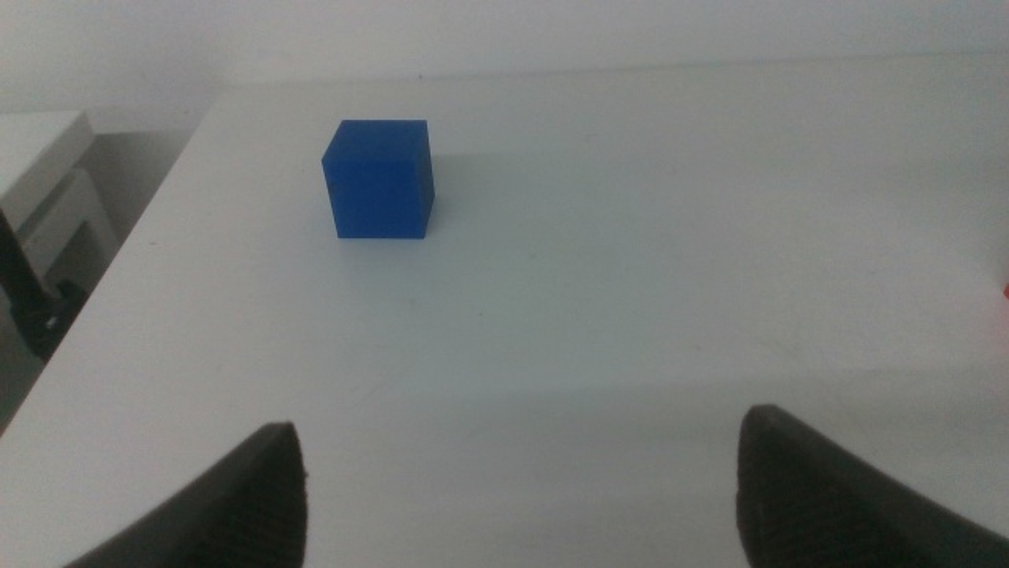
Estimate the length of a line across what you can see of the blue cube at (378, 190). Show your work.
Actual span ≈ 6.5 cm
Endpoints: (378, 120), (378, 237)
Apparent span = 237 - 120 = 117 px
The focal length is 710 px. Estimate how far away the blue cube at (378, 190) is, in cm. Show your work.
Depth = focal length * actual span / apparent span = 710 * 6.5 / 117 = 39.4 cm
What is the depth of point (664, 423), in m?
0.285
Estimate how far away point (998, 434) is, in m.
0.274
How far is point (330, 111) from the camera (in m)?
0.554
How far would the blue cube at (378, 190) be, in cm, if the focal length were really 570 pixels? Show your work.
Depth = focal length * actual span / apparent span = 570 * 6.5 / 117 = 31.7 cm
